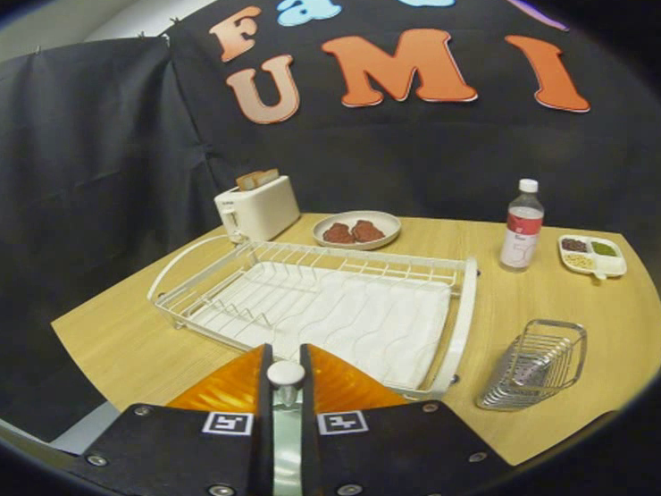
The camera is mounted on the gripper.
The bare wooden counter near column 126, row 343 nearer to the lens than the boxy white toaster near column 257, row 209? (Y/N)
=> Y
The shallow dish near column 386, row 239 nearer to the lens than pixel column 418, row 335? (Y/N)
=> N
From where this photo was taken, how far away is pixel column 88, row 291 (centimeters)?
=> Looks like 70.2 cm.
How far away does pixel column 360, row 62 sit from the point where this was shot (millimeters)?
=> Close to 567 mm.
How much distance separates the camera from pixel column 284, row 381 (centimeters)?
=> I'd say 10.6 cm.
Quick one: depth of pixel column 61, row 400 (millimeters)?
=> The camera is 583 mm from pixel column 61, row 400.
